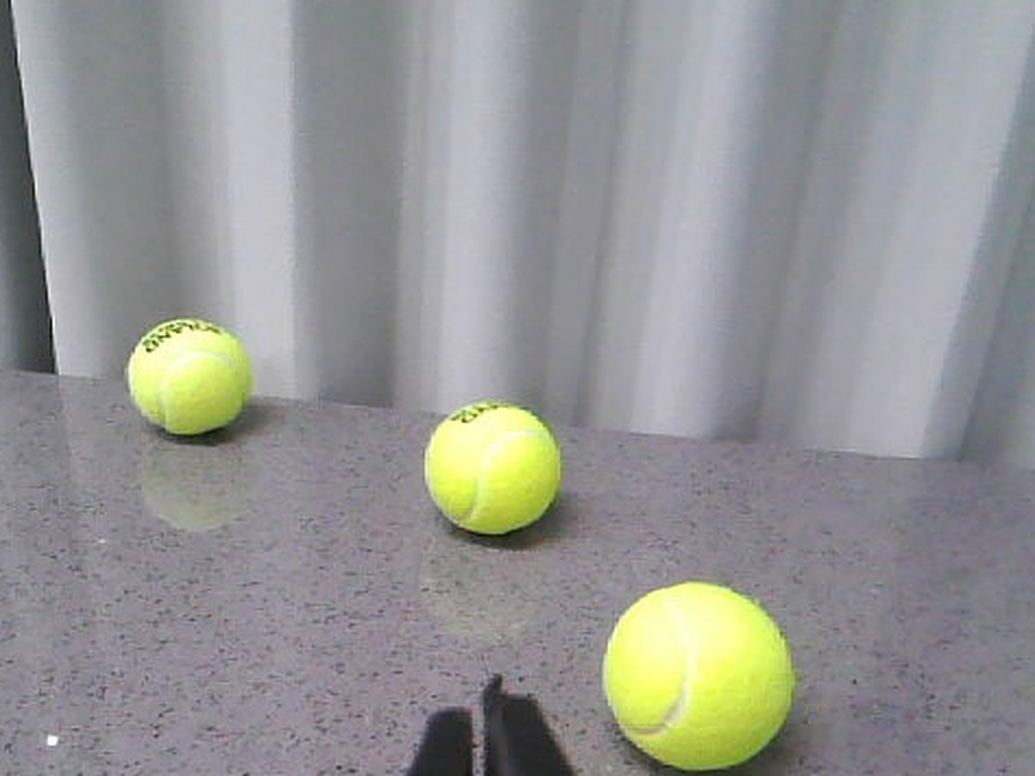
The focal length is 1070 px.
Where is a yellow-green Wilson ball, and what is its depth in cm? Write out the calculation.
Pixel: (698, 661)
Opposite edges: (675, 585), (721, 769)
Size in the image = √((721 - 675)² + (769 - 585)²) = 190 px
Real size ≈ 6.5 cm
Depth = focal length × real size / size in the image = 1070 × 6.5 / 190 = 36.6 cm
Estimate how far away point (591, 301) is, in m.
0.681
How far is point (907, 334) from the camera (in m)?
0.645
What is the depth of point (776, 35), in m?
0.578
